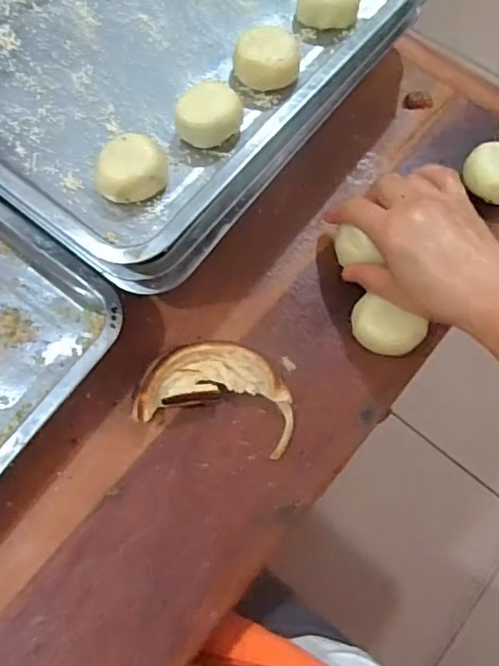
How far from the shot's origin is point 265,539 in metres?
0.430

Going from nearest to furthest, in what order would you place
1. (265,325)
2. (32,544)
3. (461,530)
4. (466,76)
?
(32,544), (265,325), (466,76), (461,530)

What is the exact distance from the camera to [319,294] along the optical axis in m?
0.481

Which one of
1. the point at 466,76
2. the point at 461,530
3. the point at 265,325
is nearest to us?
the point at 265,325

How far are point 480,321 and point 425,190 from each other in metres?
0.108

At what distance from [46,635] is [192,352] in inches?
8.72

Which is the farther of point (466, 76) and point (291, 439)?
point (466, 76)

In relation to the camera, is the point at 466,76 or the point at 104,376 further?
the point at 466,76

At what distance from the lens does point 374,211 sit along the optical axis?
1.381ft

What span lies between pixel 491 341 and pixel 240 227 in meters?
0.222

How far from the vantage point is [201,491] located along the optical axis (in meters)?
0.432

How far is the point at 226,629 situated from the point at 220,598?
5.5cm

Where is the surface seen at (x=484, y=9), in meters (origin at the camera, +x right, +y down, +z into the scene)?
(0.550, -0.765, 1.374)

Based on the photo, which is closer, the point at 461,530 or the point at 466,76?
the point at 466,76

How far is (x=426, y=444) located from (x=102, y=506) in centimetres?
70.8

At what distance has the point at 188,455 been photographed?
0.442 metres

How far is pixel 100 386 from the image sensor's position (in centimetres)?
45.3

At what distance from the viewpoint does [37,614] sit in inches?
15.84

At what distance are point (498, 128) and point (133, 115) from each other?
1.091 ft

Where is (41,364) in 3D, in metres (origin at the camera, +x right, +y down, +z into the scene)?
(-0.168, 0.025, 0.453)

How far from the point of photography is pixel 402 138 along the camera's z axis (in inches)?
21.00

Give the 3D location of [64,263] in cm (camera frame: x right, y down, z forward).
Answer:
(-14.5, -5.5, 43.8)

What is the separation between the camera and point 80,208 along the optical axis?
43.0cm
